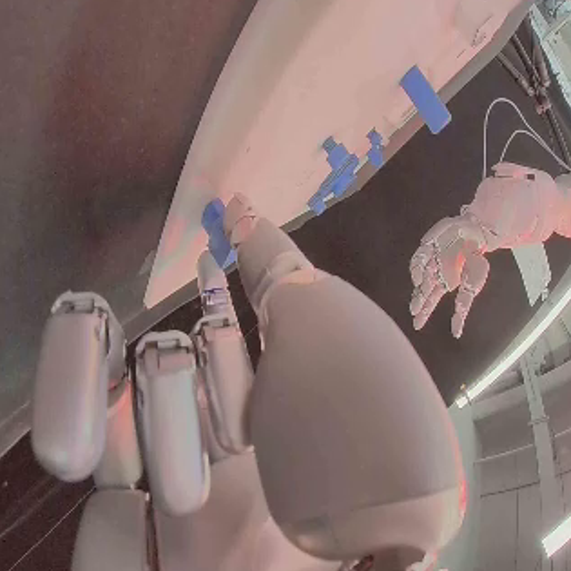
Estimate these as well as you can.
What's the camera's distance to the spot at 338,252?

971 mm.

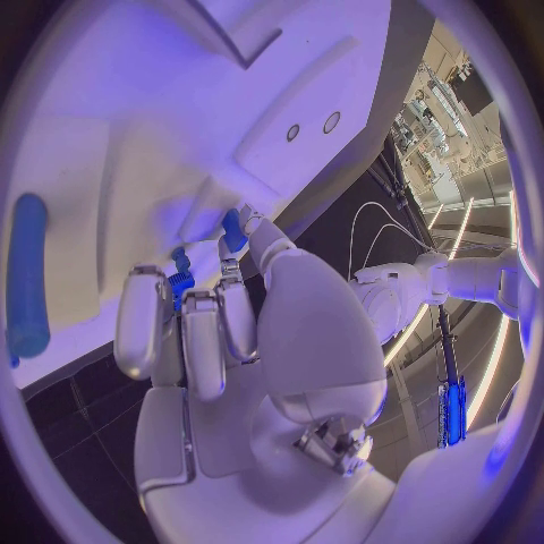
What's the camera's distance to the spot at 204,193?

95 mm.

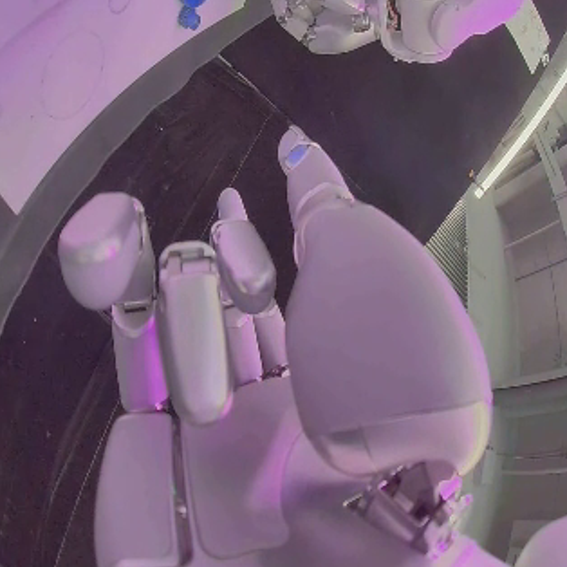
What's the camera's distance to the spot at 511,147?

1424 mm.

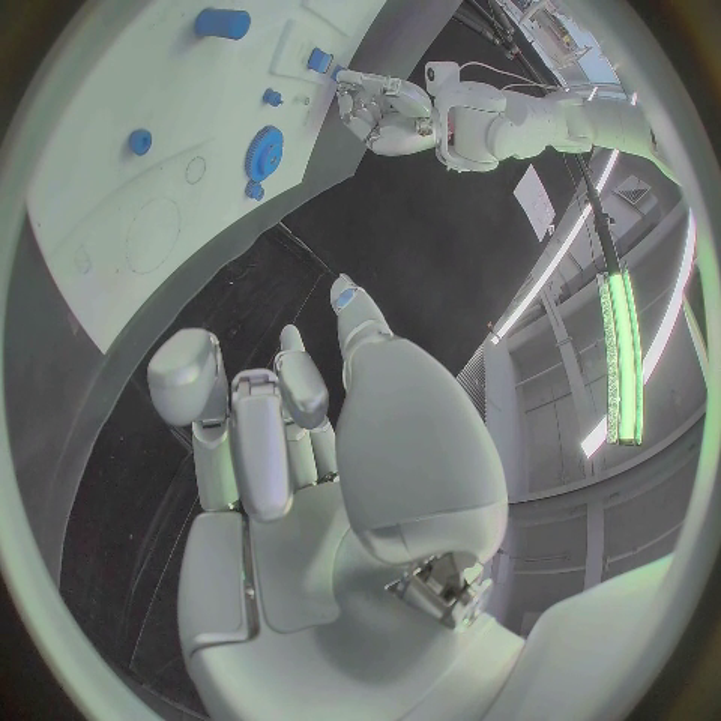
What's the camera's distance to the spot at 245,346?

691 mm.

